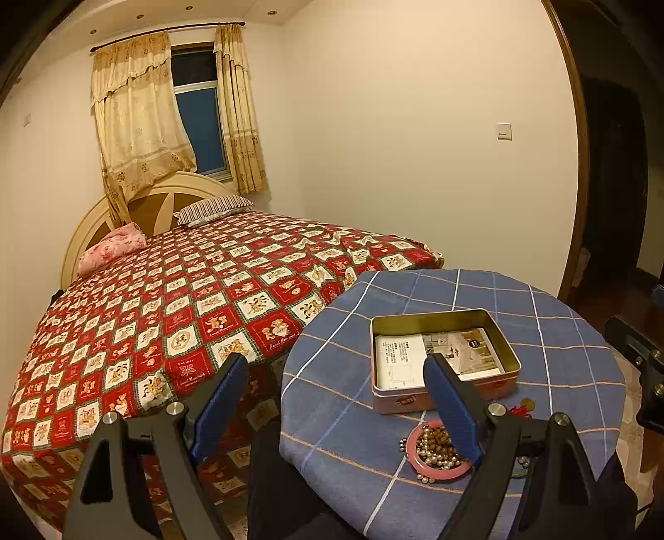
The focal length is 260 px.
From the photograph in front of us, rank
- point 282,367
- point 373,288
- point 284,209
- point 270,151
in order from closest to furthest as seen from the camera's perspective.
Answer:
point 282,367 → point 373,288 → point 270,151 → point 284,209

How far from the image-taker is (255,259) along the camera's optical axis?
2.843 ft

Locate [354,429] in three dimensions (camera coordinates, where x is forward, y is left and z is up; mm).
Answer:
(268, -23, -169)

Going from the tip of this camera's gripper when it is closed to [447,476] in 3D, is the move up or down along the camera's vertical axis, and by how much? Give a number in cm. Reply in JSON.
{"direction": "down", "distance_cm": 15.3}

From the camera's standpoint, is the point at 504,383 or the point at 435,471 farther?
the point at 504,383

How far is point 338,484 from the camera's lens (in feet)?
0.661

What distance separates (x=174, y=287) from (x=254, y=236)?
496 mm

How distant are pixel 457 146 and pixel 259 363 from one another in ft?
5.047

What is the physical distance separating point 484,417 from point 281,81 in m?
3.013

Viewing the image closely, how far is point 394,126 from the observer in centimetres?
150.0

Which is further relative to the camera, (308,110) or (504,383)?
(308,110)

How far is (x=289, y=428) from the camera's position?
270 mm

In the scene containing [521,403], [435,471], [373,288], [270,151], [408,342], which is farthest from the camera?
[270,151]

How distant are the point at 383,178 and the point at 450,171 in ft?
1.831

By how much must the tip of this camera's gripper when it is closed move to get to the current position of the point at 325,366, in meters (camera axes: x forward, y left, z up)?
(0.241, 0.014, -0.087)

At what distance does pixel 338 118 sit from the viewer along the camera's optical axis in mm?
1832

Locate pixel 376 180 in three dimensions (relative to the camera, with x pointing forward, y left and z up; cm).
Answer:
(184.4, -32.3, 81.5)

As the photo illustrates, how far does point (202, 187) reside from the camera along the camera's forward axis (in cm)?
190.8

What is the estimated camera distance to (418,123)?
135.5 cm

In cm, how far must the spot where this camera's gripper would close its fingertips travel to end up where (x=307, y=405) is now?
21.4

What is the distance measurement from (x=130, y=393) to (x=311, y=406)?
1.167ft

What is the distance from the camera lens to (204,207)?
1.751 metres

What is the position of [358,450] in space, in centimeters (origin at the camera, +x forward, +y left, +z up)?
(24.0, -2.6, -18.1)

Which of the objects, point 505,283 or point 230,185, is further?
point 230,185

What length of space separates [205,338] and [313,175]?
2.265m

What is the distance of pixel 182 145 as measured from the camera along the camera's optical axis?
1694 mm

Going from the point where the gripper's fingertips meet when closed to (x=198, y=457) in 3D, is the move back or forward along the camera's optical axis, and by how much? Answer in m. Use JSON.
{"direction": "back", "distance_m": 0.074}
